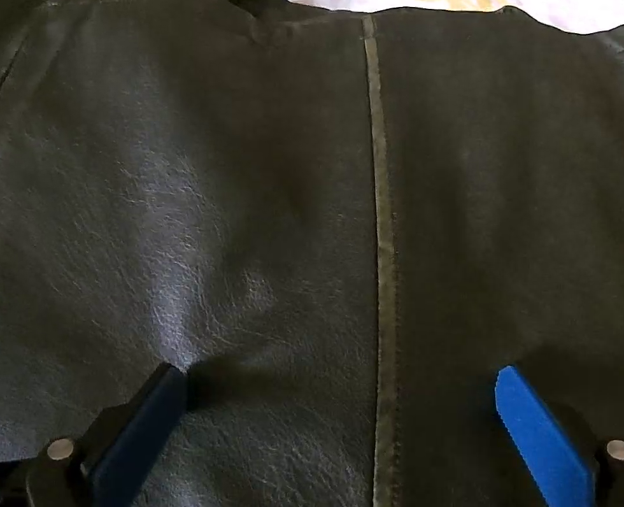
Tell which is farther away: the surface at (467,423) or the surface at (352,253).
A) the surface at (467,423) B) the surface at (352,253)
B
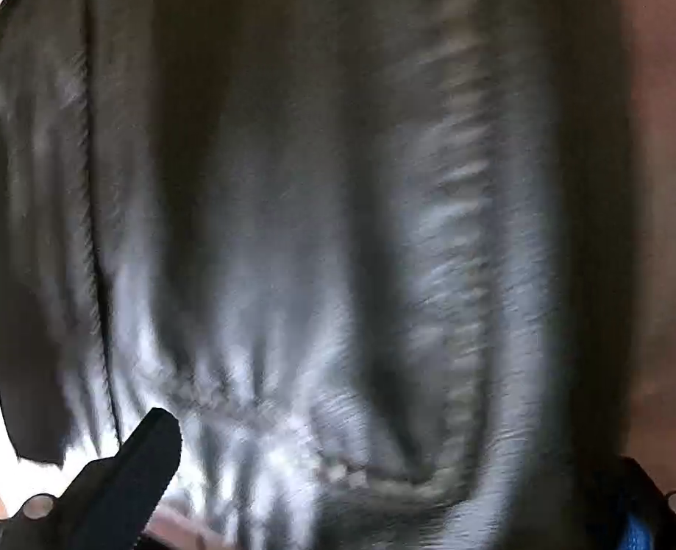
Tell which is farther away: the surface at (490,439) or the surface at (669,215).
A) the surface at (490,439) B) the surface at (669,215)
A
